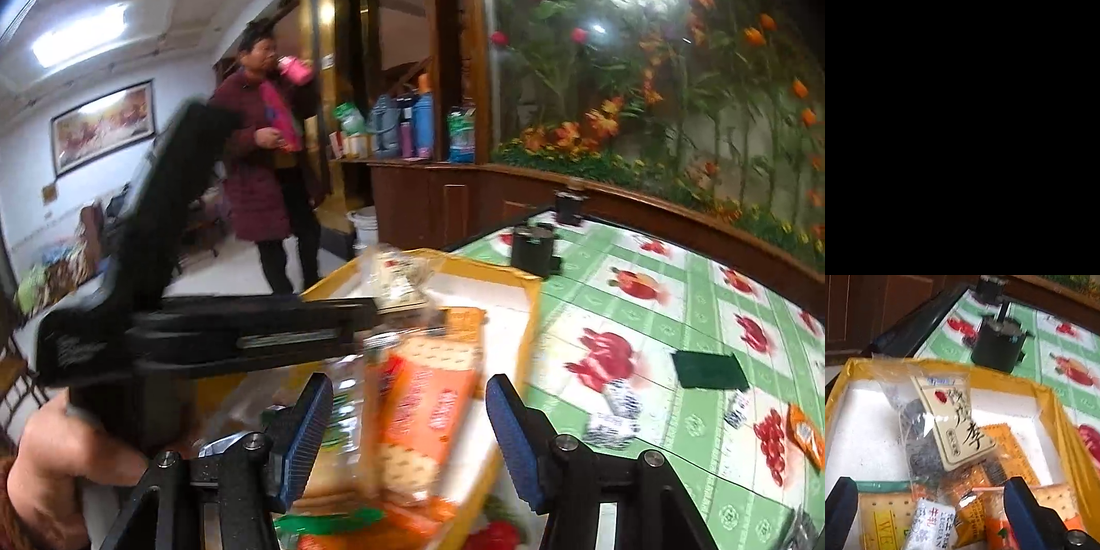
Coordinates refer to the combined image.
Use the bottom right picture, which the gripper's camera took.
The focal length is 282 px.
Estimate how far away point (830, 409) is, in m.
0.185
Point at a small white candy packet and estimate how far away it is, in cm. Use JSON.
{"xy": [928, 534], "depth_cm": 13.2}
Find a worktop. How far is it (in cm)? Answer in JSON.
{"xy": [1093, 384], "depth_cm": 39.6}
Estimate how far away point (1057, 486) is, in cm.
16.5
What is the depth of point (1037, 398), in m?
0.250
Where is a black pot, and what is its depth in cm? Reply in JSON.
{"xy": [997, 346], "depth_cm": 32.3}
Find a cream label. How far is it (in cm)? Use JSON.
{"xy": [957, 429], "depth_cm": 16.4}
